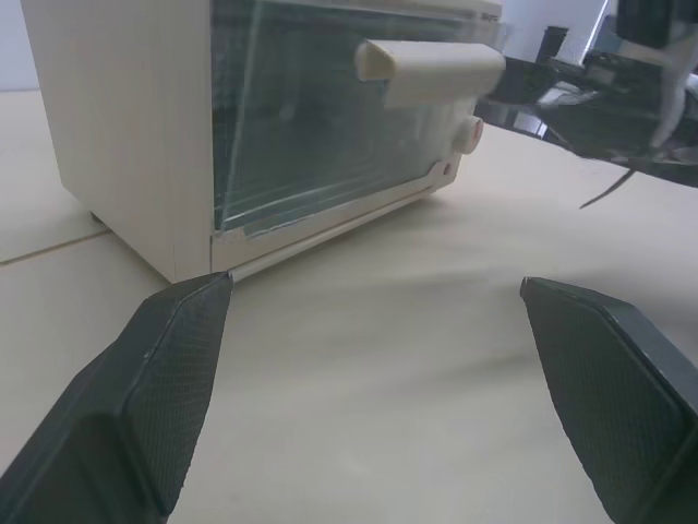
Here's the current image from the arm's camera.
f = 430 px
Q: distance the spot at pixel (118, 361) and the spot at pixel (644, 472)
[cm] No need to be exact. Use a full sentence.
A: The actual distance between the spot at pixel (118, 361) and the spot at pixel (644, 472) is close to 8 centimeters.
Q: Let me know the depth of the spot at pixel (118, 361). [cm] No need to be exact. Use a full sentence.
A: Along the camera's viewing axis, the spot at pixel (118, 361) is 6 centimeters out.
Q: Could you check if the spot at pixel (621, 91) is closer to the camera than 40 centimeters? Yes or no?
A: Yes.
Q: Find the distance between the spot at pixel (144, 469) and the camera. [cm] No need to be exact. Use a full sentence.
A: The spot at pixel (144, 469) has a depth from the camera of 6 centimeters.
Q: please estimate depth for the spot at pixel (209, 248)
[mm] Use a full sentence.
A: The camera sees the spot at pixel (209, 248) at a depth of 211 millimeters.
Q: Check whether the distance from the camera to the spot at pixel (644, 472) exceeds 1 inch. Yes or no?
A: Yes.
